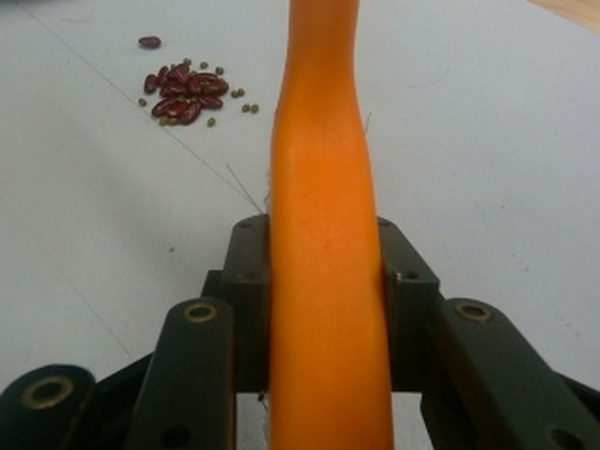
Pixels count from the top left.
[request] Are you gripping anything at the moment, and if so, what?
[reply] Yes, I'm gripping a smooth orange handle between my dark fingers.
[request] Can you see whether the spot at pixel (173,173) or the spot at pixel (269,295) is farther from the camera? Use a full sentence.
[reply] Between the spot at pixel (173,173) and the spot at pixel (269,295), the more distant from the lens is the spot at pixel (173,173).
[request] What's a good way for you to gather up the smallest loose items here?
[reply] Sweep them gently into a pile
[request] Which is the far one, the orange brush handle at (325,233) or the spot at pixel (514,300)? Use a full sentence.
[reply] For the orange brush handle at (325,233) versus the spot at pixel (514,300), the deeper object is the spot at pixel (514,300).
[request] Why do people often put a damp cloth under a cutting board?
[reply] It stops the board from sliding around while they chop.
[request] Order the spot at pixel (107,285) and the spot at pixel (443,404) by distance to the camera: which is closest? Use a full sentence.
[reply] In this photo, of the spot at pixel (107,285) and the spot at pixel (443,404), the one closer to the camera is the spot at pixel (443,404).
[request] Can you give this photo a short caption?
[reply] Orange handle and scattered beans
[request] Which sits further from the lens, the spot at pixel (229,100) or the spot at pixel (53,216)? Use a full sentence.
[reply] When the spot at pixel (53,216) and the spot at pixel (229,100) are compared by camera distance, the farther is the spot at pixel (229,100).
